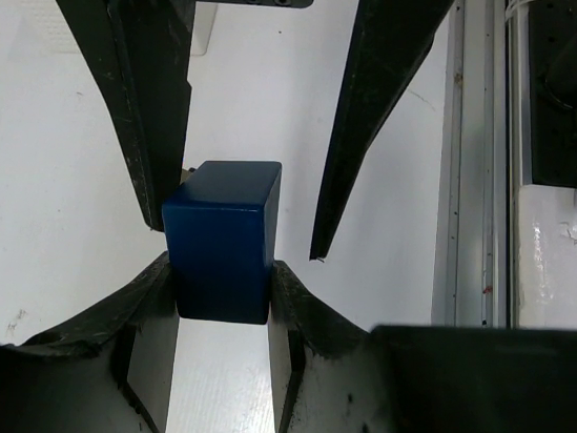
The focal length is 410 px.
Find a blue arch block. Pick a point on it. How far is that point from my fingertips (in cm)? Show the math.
Where the fingertips would meet: pixel (223, 266), depth ≈ 14.9 cm
Blue arch block: pixel (221, 217), depth ≈ 11.6 cm
Forward = object depth - fingertip depth = 11.6 - 14.9 = -3.3 cm
Right of the fingertips ≈ 0.1 cm
Down from the fingertips ≈ -1.8 cm
Distance = √(forward² + right² + down²) = √((-3.3)² + 0.1² + (-1.8)²) = 3.8 cm
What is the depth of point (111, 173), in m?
0.441
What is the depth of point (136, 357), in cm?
8.2
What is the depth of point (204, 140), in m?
0.435
